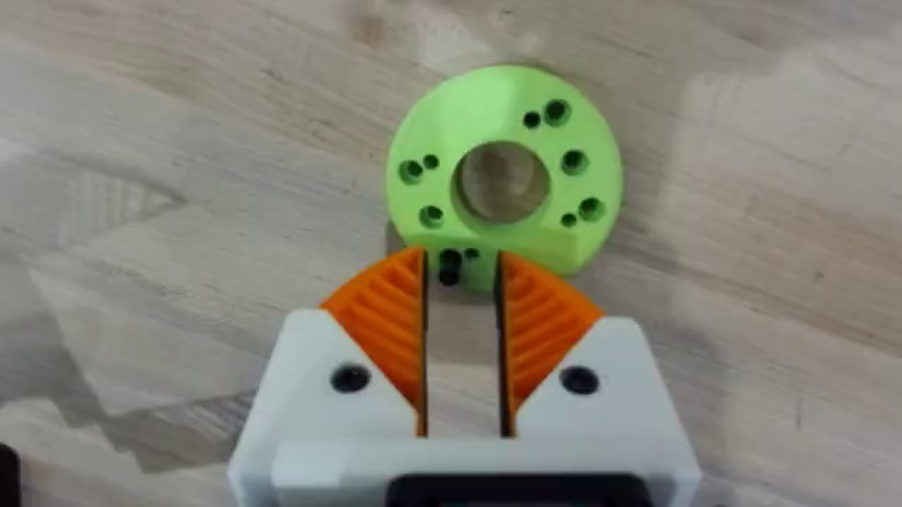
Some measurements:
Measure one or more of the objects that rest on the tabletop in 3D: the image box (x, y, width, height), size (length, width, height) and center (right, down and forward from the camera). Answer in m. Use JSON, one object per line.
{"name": "green plastic ring", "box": [386, 66, 237, 226], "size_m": [0.087, 0.081, 0.021], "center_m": [0.020, -0.030, 0.202]}

